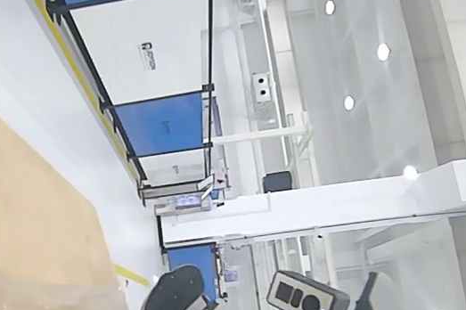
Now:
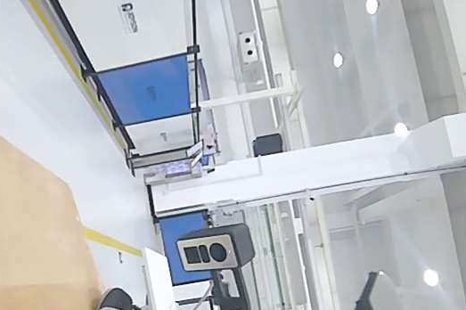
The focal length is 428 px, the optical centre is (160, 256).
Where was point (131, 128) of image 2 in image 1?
[144, 160]
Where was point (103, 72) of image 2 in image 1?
[120, 106]
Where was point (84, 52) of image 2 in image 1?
[103, 86]
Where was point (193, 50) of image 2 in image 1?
[208, 88]
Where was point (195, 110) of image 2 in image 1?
[207, 146]
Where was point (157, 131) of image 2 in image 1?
[169, 164]
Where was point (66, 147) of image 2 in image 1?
[81, 175]
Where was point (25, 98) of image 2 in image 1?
[45, 127]
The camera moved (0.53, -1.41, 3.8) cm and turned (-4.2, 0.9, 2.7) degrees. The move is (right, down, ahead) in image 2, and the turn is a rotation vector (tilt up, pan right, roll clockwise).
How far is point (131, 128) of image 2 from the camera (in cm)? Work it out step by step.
Same point in image 1: (144, 160)
Lens distortion: small
Corrected for the turn = (144, 160) rotated by (4.2, -0.9, -2.7) degrees = (132, 127)
Disparity in x = 132 - 131 = 1 px, too small to triangulate
Estimated depth: about 574.2 cm
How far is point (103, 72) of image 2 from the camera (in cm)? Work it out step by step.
Same point in image 1: (120, 106)
Lens distortion: small
Corrected for the turn = (120, 106) rotated by (4.2, -0.9, -2.7) degrees = (104, 72)
Disparity in x = 104 - 103 = 1 px, too small to triangulate
Estimated depth: about 414.7 cm
